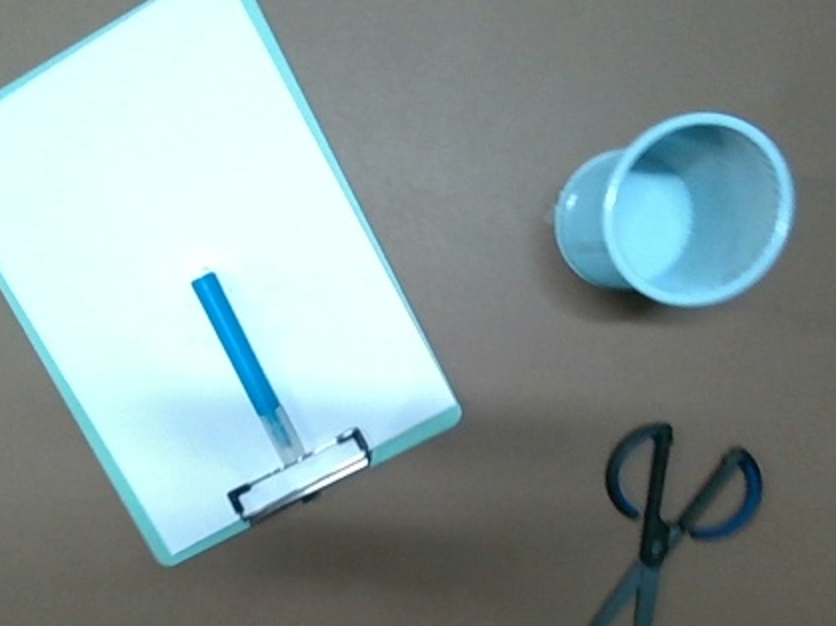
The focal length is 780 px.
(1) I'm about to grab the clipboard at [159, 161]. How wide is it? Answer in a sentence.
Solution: I'd say 221 mm.
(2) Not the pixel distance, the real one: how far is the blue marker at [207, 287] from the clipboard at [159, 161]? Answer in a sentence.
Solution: They're about 82 mm apart.
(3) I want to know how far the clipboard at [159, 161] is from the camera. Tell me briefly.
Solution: 468 mm or so.
